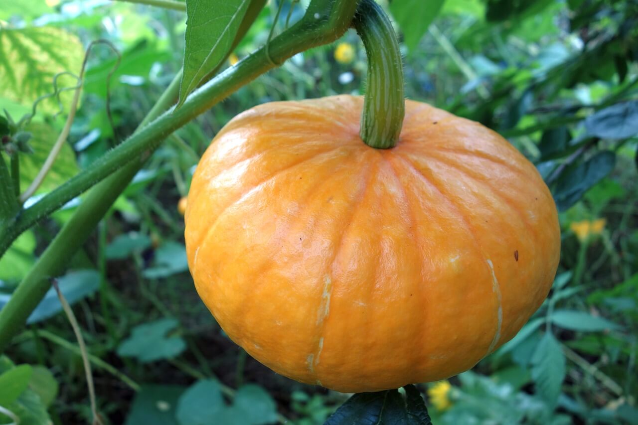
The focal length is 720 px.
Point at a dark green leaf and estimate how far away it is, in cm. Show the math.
Position in the image: (70, 291)
Opposite edges: (27, 321), (97, 272)
Size in pixels = √((97 − 27)² + (321 − 272)²) = 85 px
Actual size ≈ 9.0 cm
Depth = focal length × actual size / size in pixels = 720 × 9.0 / 85 = 76.2 cm
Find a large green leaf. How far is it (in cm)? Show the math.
Position in the image: (223, 413)
Opposite edges: (178, 405), (276, 408)
Size in pixels = √((276 − 178)² + (408 − 405)²) = 98 px
Actual size ≈ 10.3 cm
Depth = focal length × actual size / size in pixels = 720 × 10.3 / 98 = 75.7 cm
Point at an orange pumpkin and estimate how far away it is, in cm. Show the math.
Position in the image: (367, 243)
Opposite edges: (188, 226), (556, 261)
Size in pixels = √((556 − 188)² + (261 − 226)²) = 370 px
Actual size ≈ 20.2 cm
Depth = focal length × actual size / size in pixels = 720 × 20.2 / 370 = 39.3 cm
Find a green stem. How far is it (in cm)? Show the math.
Position in the image: (15, 173)
Opposite edges: (14, 152), (16, 197)
Size in pixels = √((16 − 14)² + (197 − 152)²) = 45 px
Actual size ≈ 2.8 cm
Depth = focal length × actual size / size in pixels = 720 × 2.8 / 45 = 44.8 cm
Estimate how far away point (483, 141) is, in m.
0.441
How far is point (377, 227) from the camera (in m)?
0.388
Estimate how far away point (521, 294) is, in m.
0.397
